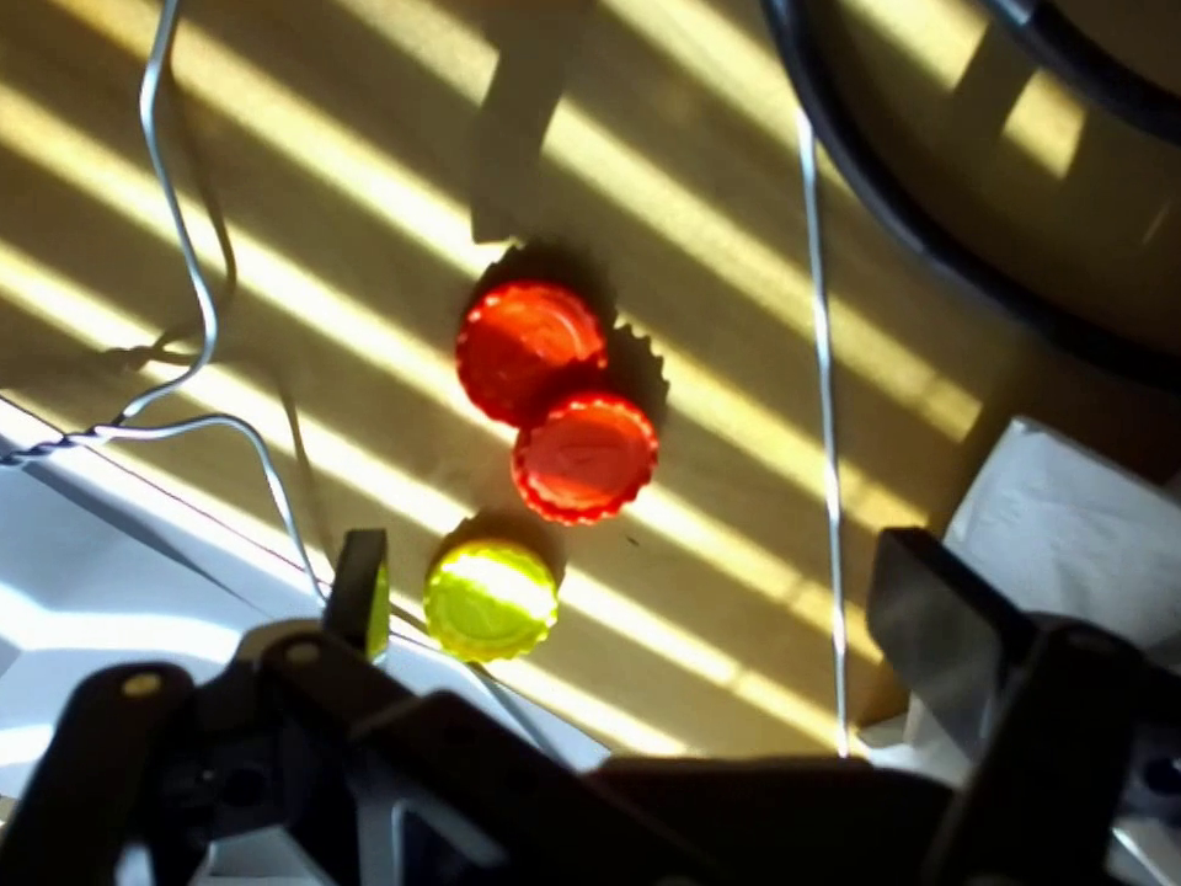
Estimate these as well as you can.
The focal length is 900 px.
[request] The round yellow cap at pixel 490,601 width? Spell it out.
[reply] Three centimetres
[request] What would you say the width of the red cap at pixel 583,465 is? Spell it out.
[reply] Three centimetres
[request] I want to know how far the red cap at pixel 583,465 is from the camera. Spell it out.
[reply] Nineteen centimetres
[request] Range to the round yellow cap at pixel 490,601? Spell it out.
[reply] Twenty-one centimetres
